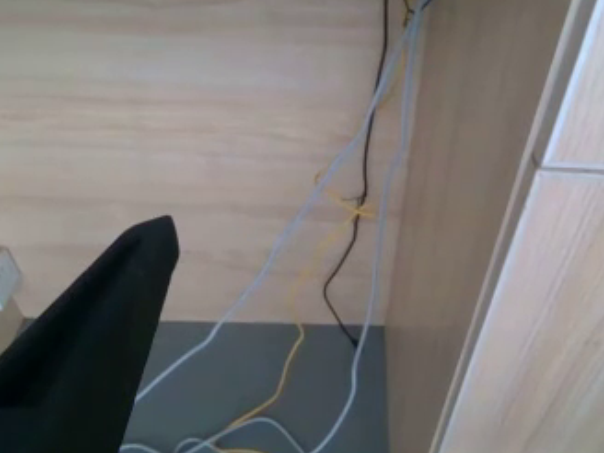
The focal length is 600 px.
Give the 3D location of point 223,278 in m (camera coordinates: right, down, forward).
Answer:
(-0.149, 0.111, 1.246)

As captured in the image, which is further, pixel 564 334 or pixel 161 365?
pixel 161 365

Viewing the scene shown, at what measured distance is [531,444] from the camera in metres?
0.554

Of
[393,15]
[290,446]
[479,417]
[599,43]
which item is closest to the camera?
[599,43]

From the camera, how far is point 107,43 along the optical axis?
932 millimetres

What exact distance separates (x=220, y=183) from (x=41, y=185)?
30.8cm

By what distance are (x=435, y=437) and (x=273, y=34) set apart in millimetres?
580

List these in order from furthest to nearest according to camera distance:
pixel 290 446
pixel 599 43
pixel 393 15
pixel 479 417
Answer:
pixel 290 446 > pixel 393 15 > pixel 479 417 > pixel 599 43

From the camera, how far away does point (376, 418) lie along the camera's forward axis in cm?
116.2

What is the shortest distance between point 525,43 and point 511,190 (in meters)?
0.100

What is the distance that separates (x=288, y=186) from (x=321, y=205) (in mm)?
67

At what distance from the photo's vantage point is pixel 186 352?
128.2 cm

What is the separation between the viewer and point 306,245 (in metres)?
1.160

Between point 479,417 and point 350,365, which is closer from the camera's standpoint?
point 479,417

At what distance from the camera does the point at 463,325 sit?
1.777ft

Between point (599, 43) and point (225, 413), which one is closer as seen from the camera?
point (599, 43)

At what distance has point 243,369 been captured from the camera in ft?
4.086

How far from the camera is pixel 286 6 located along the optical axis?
862mm

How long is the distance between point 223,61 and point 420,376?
525mm

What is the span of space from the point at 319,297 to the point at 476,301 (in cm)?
76.5

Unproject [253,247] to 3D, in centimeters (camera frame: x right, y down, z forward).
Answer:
(-8.6, 4.6, 117.9)

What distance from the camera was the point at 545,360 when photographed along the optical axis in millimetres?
450

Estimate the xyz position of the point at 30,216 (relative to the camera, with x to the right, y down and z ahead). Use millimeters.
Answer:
(-480, -12, 1182)
